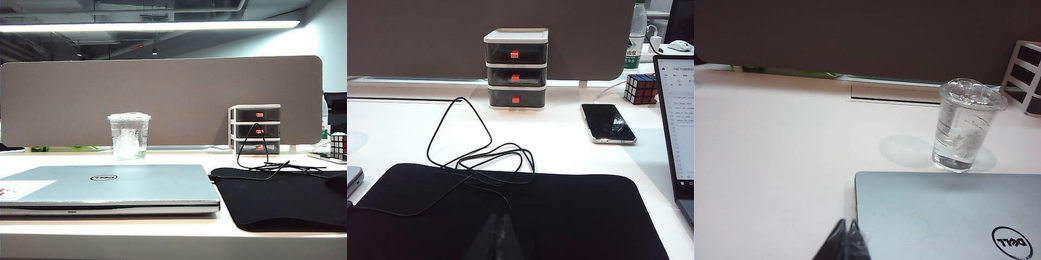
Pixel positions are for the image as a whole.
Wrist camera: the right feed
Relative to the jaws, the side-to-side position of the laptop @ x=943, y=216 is 88 millimetres to the right.
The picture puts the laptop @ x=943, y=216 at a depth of 277 millimetres.
